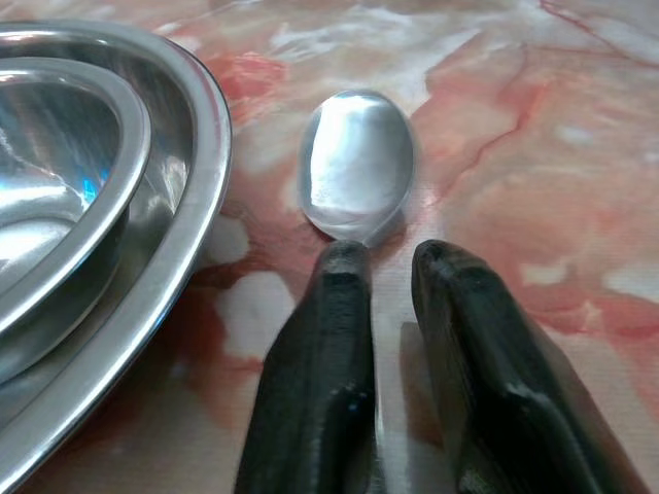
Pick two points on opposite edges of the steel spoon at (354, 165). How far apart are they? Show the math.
True size ~ 4.3 cm
Opposite edges: (299, 155), (413, 176)
Size in the image = sqrt((413 - 299)**2 + (176 - 155)**2) = 116 px
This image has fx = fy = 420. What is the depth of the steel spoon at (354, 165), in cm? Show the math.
Distance from the camera = focal length * true size / size in the image = 420 * 4.3 / 116 = 15.6 cm
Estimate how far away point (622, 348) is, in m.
0.104
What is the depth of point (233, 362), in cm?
10.7
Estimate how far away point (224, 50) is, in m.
0.230
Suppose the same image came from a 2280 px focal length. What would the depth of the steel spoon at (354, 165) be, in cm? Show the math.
Distance from the camera = focal length * true size / size in the image = 2280 * 4.3 / 116 = 84.5 cm
